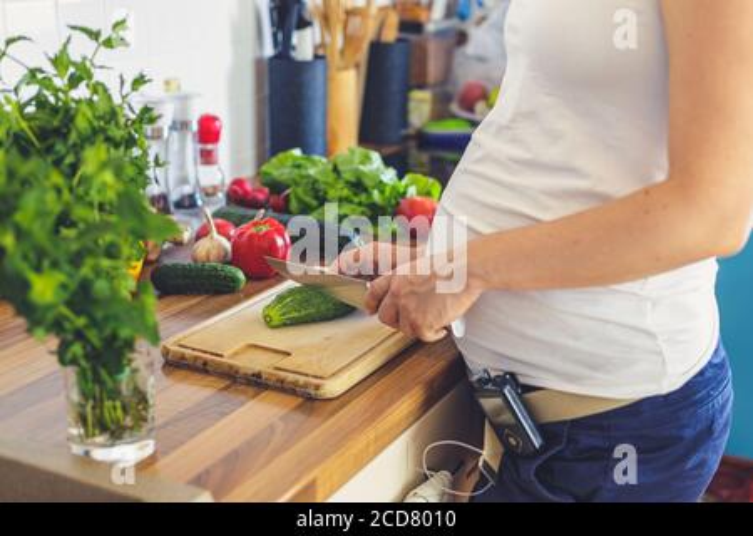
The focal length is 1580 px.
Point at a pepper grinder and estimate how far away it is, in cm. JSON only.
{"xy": [183, 158], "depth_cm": 254.2}
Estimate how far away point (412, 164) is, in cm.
314.4
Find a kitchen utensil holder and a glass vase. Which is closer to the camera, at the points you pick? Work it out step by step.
Kitchen utensil holder: at (387, 94), depth ≈ 307.9 cm
Glass vase: at (112, 409), depth ≈ 166.7 cm
Comparison: 166.7 < 307.9
Closer: glass vase
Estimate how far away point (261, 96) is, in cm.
286.7
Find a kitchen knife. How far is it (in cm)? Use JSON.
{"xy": [337, 285], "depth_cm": 196.2}
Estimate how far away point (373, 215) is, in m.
2.45
